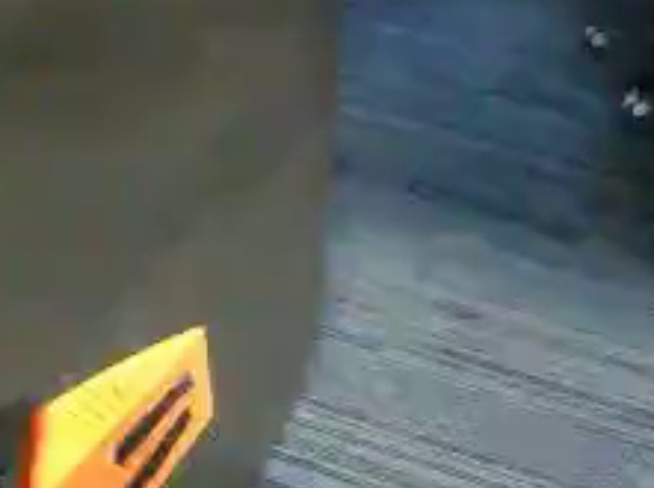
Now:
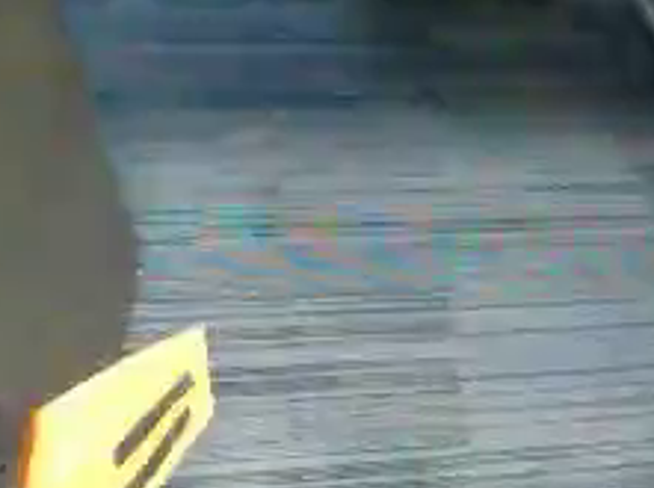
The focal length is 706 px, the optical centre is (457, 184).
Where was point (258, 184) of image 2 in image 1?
[456, 303]
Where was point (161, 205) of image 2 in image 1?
[354, 295]
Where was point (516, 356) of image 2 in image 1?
out of view
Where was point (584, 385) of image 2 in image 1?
out of view
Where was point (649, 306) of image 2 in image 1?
out of view
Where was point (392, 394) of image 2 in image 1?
out of view
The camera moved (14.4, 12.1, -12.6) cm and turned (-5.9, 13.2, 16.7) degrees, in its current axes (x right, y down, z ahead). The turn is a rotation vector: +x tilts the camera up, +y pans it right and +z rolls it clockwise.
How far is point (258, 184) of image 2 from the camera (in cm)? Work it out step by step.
In image 1: (456, 303)
Lens distortion: small
Without the rotation = (456, 303) rotated by (5.9, -13.2, -16.7) degrees = (318, 251)
Parallax in y = 251 - 184 = 67 px
Pixels from centre = 251 - 184 = 67 px
Depth = (focal length * move down - pixels from centre * move ahead) / parallax = (706 * 12.1 - 67 * (-12.6)) / 67 = (8542.6 - (-844.2)) / 67 = 9386.8 / 67 = 140.1 cm
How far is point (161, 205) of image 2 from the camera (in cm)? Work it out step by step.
In image 1: (354, 295)
Lens distortion: small
Without the rotation = (354, 295) rotated by (5.9, -13.2, -16.7) degrees = (212, 277)
Parallax in y = 277 - 205 = 72 px
Pixels from centre = 277 - 184 = 93 px
Depth = (focal length * move down - pixels from centre * move ahead) / parallax = (706 * 12.1 - 93 * (-12.6)) / 72 = (8542.6 - (-1171.8)) / 72 = 9714.4 / 72 = 134.9 cm
